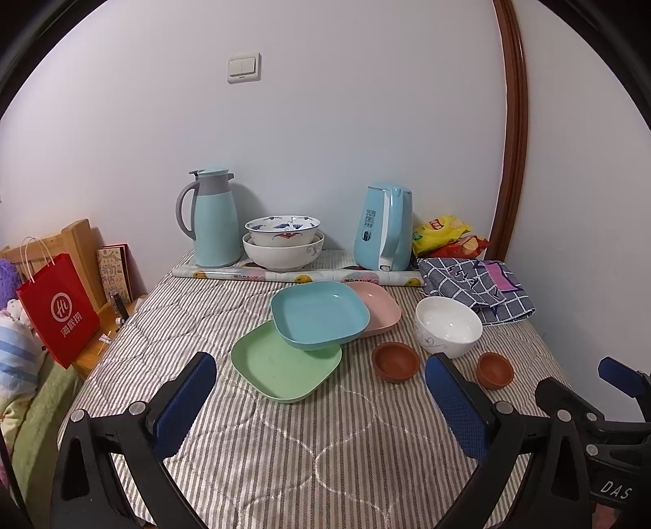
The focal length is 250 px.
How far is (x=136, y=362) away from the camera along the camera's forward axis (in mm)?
319

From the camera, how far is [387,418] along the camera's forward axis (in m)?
0.279

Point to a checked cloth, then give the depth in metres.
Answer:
(476, 285), 0.490 metres

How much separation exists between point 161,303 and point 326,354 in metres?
0.371

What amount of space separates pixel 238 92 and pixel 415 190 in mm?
558

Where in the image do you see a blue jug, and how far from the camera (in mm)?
(213, 217), 535 mm

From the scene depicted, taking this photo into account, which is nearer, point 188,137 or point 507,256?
point 188,137

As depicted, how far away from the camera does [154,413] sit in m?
0.060

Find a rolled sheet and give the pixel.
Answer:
(296, 277)

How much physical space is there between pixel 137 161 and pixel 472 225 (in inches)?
42.42

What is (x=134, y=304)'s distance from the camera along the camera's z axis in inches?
28.21

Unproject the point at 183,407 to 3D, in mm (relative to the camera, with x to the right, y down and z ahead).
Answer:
(-51, 45, 74)

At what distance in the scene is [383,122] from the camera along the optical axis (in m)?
0.543

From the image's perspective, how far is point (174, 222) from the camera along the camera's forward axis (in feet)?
2.159

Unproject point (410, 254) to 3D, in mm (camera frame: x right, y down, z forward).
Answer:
(223, -71, 600)

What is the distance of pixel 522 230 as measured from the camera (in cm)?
58.0

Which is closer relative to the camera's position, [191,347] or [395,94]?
[191,347]

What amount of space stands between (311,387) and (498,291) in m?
0.466

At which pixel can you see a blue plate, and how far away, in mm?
(319, 314), 402 mm

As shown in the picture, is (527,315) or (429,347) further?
(527,315)

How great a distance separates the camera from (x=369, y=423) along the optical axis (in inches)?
10.82

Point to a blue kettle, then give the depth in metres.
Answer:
(385,228), 0.524 metres

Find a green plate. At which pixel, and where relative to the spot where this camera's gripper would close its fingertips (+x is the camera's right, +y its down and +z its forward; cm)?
[280,366], offset (-6.1, 8.7, 22.0)
